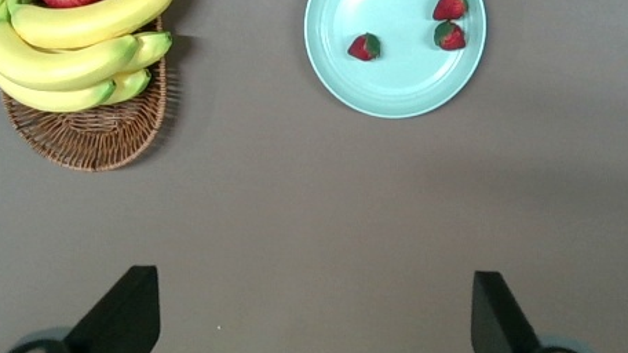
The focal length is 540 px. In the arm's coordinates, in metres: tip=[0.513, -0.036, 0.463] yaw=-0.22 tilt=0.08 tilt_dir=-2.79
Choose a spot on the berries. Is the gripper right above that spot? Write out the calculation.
Berries: at (365, 46)
Where the gripper would land: (369, 101)
Offset right in the picture ≈ -0.003 m
Offset up in the picture ≈ 0.064 m
Picture right, in the arm's axes = (cos(yaw), sin(yaw)) = (cos(-0.22), sin(-0.22)) = (0.976, -0.218)
Picture up, in the arm's axes = (-sin(yaw), cos(yaw)) = (0.218, 0.976)
Move = offset right × picture right + offset up × picture up = -0.003 × (0.976, -0.218) + 0.064 × (0.218, 0.976) = (0.011, 0.063) m
New position = tip + move = (0.513, -0.036) + (0.011, 0.063) = (0.524, 0.027) m
Length of the move = √(0.011² + 0.063²) = 0.064 m
Lined up (within 0.02 m)? 0.064 ≥ 0.02, so no
